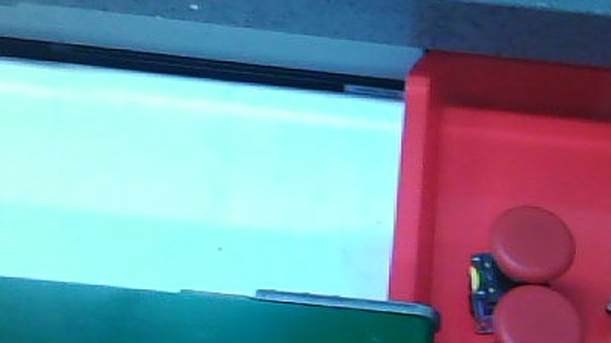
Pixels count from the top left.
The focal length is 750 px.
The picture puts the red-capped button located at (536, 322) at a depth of 12 inches.
